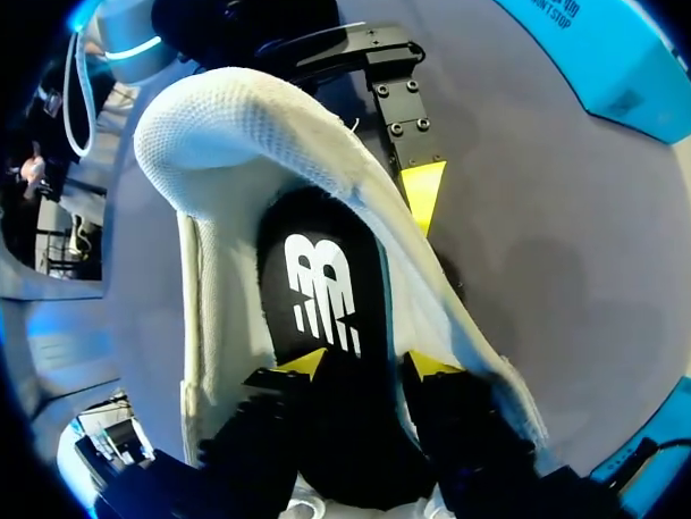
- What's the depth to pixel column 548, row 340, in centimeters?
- Depth: 11.0 cm.
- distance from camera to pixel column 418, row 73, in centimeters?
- Depth: 13.8 cm.
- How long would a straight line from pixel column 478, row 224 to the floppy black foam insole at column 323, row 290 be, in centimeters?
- Roughly 9.7 cm.
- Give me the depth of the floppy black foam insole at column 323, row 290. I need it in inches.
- It's 4.4 in away.
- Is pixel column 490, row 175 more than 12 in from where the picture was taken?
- No
